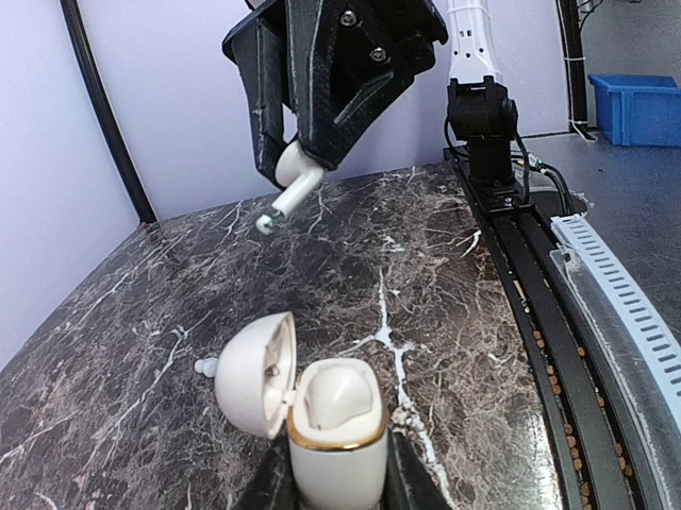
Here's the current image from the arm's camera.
depth of the point at column 430, row 152
Answer: approximately 69.5 cm
Which is nearer to us in this shot, the point at column 545, row 362 or the point at column 97, row 82?
Answer: the point at column 545, row 362
In this picture, how far from the camera is the point at column 527, row 39?
Answer: approximately 53.9 cm
Say whether the point at column 450, row 422 sits closer to the lens than the point at column 110, row 298 does. Return a boolean.
Answer: true
Find the depth of the point at column 407, row 466.
Answer: approximately 7.2 cm
